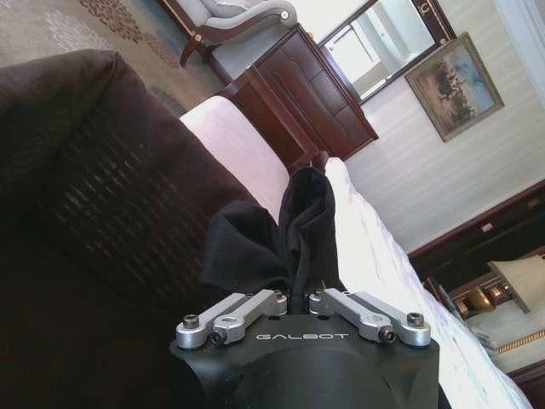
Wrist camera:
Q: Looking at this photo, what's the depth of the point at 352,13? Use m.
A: about 2.880 meters
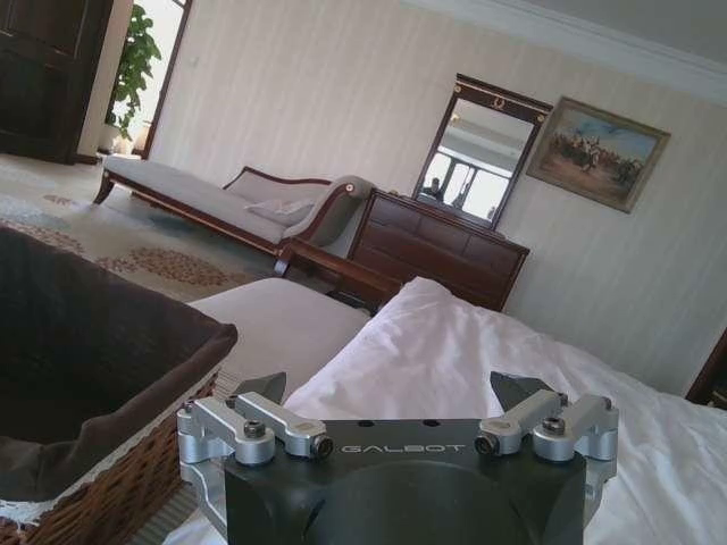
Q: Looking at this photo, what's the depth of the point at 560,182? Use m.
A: about 3.316 meters
